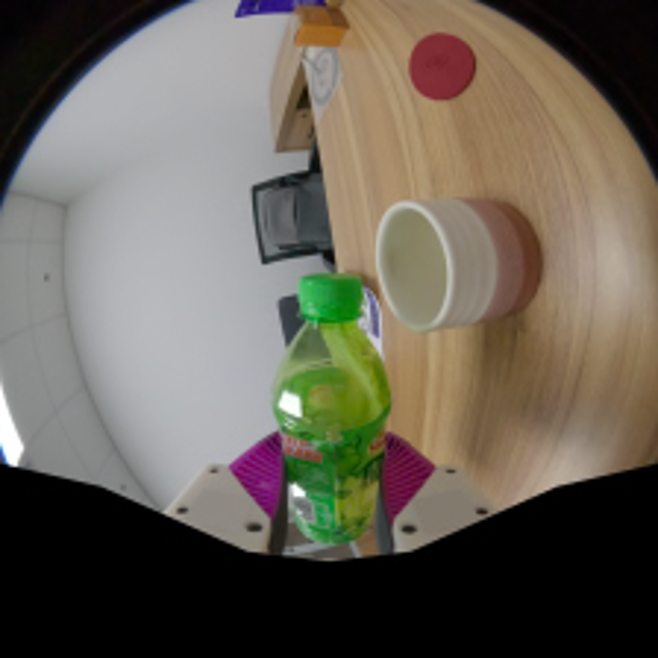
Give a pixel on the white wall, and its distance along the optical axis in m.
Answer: <148, 324>, 1.361 meters
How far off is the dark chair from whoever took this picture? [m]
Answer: Approx. 1.011 meters
